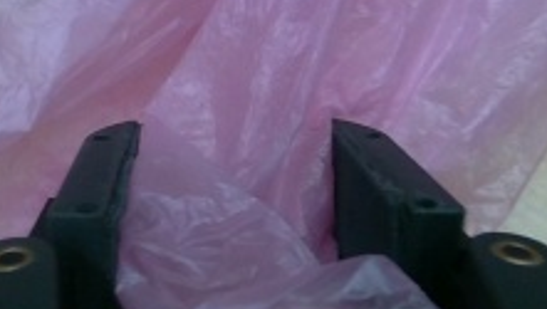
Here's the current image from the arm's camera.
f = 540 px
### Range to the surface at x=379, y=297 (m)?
Looks like 0.073 m.

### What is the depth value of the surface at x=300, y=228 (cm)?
Roughly 9.5 cm from the viewpoint.

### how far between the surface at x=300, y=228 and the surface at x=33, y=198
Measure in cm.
The distance is about 4.7 cm.

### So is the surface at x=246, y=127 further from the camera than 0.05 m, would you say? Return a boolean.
true

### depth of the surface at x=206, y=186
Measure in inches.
Depth: 3.6 in.

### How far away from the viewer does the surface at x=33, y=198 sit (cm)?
That's 9.0 cm.

